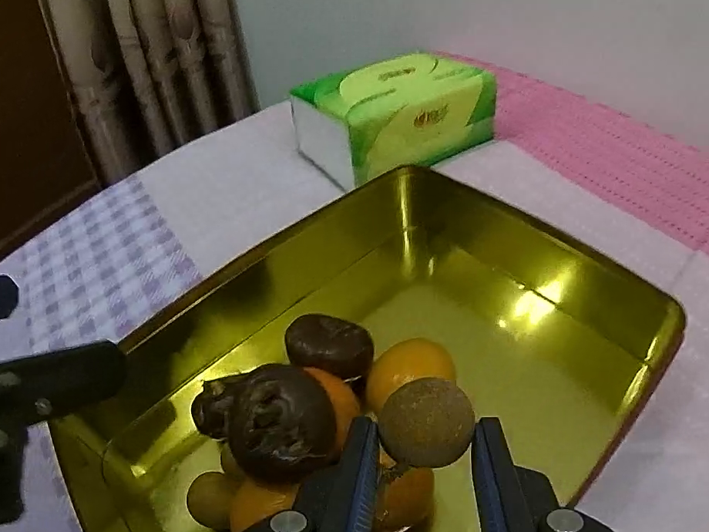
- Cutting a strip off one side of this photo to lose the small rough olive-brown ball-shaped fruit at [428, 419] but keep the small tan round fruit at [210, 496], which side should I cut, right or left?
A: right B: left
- A
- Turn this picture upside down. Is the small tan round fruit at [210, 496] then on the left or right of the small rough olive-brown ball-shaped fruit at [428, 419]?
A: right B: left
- A
